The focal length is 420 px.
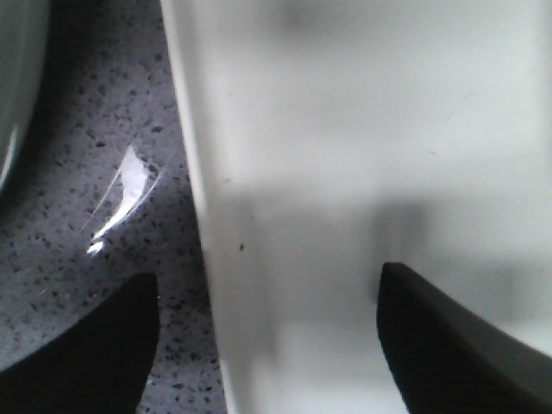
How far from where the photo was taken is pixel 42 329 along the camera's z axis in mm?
138

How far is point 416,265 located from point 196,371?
0.076 m

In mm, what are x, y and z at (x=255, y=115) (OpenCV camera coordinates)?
(-3, -22, 131)

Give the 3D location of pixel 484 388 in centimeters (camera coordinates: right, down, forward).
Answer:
(3.4, 3.2, 6.8)

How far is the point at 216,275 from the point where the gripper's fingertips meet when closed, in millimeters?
21

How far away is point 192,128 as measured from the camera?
13.1 cm

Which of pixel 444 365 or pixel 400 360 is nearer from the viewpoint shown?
pixel 444 365

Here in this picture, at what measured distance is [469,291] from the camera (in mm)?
131

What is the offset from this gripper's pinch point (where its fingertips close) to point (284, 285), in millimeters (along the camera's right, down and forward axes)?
(5, 1, 14)

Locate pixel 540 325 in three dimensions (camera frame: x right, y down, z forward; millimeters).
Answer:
(83, 42, 131)

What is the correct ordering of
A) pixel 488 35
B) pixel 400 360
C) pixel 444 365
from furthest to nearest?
pixel 488 35, pixel 400 360, pixel 444 365

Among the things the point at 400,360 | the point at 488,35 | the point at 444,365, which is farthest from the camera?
the point at 488,35

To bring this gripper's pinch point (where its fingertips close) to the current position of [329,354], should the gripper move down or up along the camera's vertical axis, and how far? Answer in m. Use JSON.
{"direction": "down", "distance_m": 0.023}

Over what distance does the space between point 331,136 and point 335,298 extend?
0.051 metres

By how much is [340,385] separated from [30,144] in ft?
0.404

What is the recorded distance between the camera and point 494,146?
128 millimetres

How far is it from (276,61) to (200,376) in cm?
10.1

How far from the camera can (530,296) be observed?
0.429 ft

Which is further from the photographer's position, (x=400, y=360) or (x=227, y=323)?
(x=227, y=323)

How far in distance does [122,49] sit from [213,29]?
2.9cm

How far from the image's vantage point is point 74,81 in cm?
13.3

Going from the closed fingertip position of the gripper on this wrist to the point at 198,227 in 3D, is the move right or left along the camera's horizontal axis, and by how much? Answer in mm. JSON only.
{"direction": "left", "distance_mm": 21}

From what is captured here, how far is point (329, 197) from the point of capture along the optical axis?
0.132m

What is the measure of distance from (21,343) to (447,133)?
0.149 metres

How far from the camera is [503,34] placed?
126 millimetres

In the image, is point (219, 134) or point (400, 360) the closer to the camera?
point (400, 360)

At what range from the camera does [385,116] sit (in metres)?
0.129
